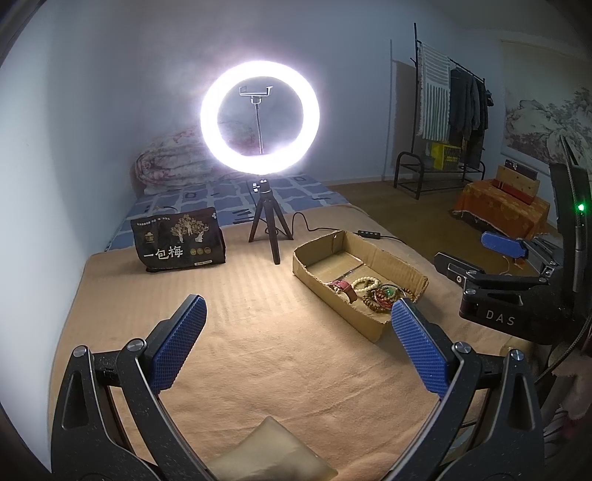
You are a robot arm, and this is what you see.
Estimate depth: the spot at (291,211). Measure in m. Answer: I'd estimate 0.845 m.
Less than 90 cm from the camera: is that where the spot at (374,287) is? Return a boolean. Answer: true
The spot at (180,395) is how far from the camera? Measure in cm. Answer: Somewhere near 25.3 cm.
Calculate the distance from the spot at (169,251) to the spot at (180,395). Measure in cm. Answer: They're about 35.3 cm apart.
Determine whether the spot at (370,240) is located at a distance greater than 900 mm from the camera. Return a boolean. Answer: false
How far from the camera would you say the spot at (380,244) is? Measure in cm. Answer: Maybe 62.4 cm.
